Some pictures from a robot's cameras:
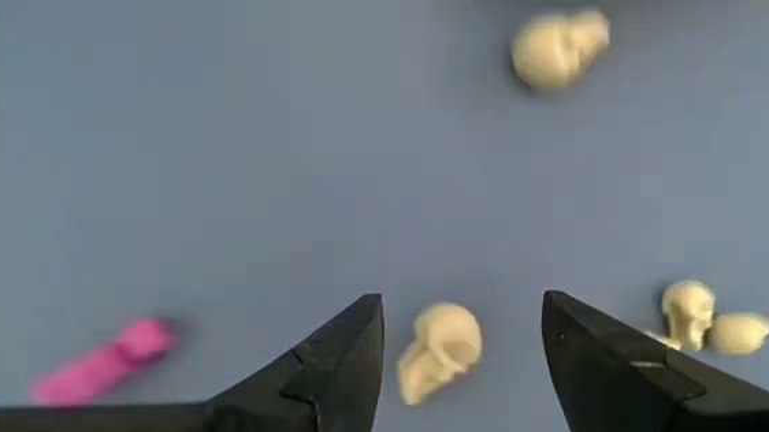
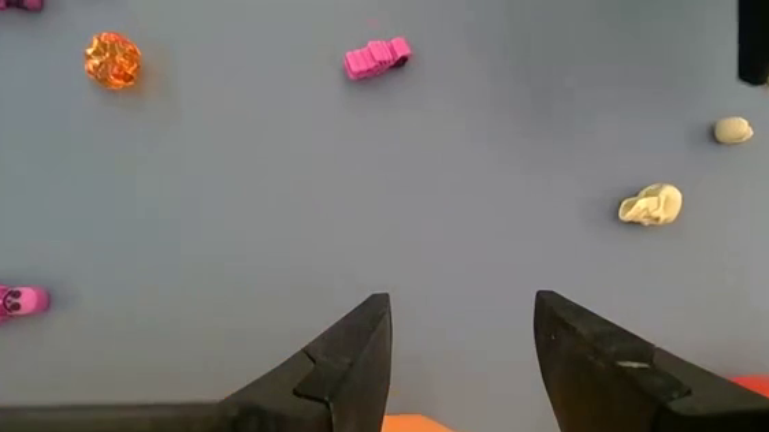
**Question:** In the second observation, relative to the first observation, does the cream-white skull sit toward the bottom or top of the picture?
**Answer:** top

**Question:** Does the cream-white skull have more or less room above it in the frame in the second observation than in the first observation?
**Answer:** less

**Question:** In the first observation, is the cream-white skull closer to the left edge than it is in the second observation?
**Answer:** yes

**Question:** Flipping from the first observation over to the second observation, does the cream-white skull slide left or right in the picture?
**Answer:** right

